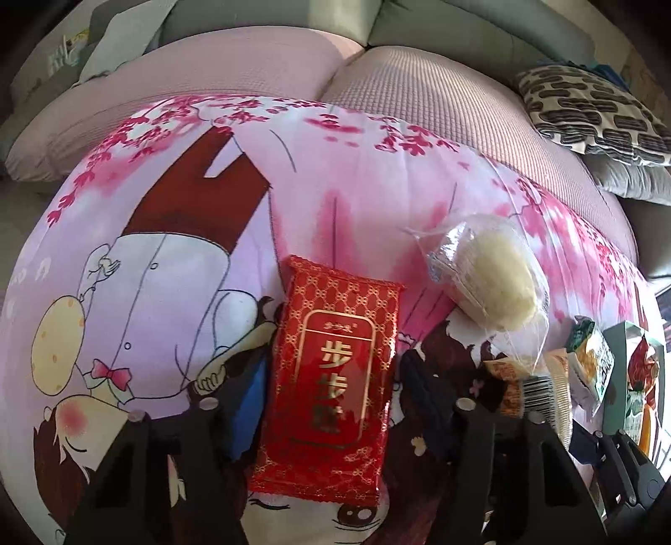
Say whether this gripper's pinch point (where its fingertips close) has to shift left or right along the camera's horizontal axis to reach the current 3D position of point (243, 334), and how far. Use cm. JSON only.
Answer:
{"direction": "left", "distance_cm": 4.1}

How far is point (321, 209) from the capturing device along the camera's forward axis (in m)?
0.143

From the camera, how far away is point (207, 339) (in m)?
0.106

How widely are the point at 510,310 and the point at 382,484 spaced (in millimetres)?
104

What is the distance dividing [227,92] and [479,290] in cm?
35.5

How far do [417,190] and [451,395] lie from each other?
0.457ft

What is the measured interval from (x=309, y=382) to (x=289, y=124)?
192 millimetres

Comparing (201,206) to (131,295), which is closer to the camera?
(131,295)

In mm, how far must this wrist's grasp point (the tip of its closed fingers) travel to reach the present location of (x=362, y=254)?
56

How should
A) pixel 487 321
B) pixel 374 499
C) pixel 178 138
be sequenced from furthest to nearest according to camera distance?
pixel 178 138 > pixel 487 321 > pixel 374 499

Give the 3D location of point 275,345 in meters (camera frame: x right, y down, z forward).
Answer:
(-0.025, 0.025, 0.108)

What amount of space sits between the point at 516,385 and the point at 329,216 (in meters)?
0.136

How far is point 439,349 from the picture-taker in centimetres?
12.6

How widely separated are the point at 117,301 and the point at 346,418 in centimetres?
12.7

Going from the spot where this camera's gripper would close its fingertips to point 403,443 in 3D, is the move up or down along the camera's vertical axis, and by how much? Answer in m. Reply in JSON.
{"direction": "down", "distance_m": 0.041}

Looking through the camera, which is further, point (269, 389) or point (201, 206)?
point (201, 206)

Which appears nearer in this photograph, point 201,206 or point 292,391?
point 292,391

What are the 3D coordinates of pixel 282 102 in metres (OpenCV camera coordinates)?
(-0.050, -0.182, 0.201)

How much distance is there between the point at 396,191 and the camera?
163 mm

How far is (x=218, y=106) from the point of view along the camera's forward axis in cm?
18.6

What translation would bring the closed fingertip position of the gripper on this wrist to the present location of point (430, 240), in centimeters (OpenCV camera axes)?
(6.1, -6.5, 2.2)

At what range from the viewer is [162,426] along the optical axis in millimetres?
61

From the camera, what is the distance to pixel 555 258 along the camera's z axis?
169 millimetres

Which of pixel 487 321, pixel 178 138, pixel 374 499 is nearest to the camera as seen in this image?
pixel 374 499

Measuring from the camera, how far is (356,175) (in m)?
0.161

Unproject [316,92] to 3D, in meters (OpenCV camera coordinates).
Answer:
(-0.025, -0.276, 0.287)

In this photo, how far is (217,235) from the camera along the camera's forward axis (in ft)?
0.403
